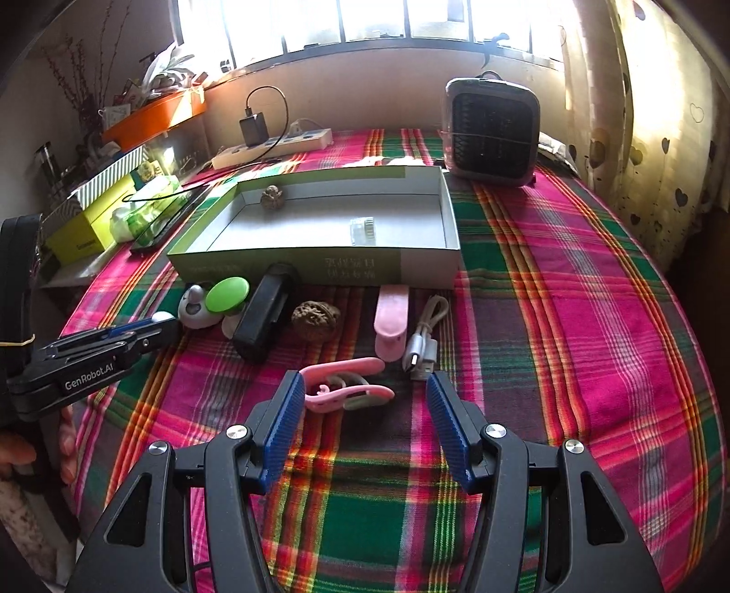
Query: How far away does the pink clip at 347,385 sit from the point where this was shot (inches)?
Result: 5.6 inches
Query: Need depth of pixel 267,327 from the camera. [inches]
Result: 6.3 inches
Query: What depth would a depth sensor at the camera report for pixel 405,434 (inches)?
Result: 5.1 inches
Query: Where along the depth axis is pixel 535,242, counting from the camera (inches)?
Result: 8.6 inches
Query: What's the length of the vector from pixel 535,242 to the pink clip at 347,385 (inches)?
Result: 8.2 inches
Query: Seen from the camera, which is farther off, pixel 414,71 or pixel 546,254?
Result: pixel 414,71
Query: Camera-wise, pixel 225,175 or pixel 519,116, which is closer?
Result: pixel 519,116
